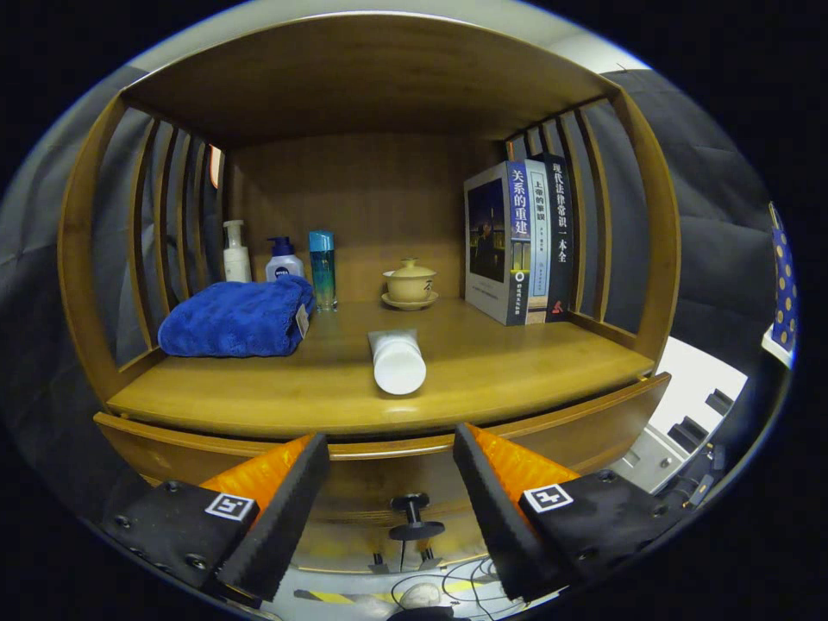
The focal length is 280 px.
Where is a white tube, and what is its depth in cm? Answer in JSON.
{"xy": [398, 362], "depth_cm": 20.9}
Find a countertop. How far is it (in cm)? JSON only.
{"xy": [241, 392], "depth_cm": 20.9}
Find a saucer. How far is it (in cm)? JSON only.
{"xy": [410, 305], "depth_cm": 42.2}
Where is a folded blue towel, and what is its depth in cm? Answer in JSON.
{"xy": [236, 317], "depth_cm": 27.0}
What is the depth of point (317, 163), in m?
0.416
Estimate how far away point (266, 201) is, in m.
0.431
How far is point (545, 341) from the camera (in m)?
0.284
